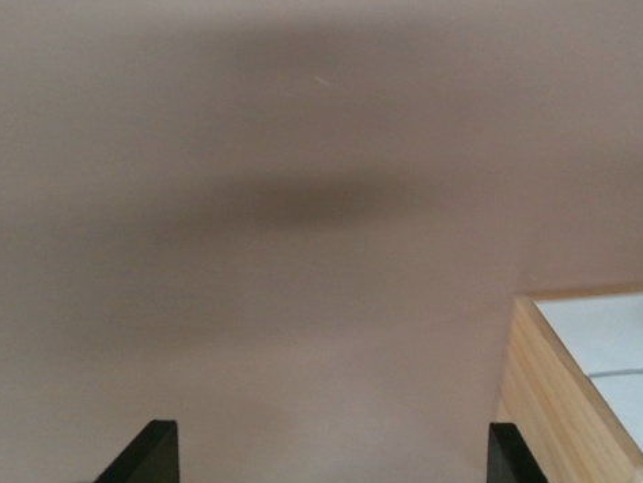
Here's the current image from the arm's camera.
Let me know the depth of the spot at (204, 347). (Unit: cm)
The depth is 48.7 cm.
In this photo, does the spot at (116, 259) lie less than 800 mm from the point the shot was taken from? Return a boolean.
True
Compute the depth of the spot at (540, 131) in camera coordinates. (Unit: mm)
Looks like 414 mm.
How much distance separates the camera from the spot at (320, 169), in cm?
I'd estimate 41.6 cm.
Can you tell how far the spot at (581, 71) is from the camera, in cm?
Roughly 39.4 cm from the viewpoint.
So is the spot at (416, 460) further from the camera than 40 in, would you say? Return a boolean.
False
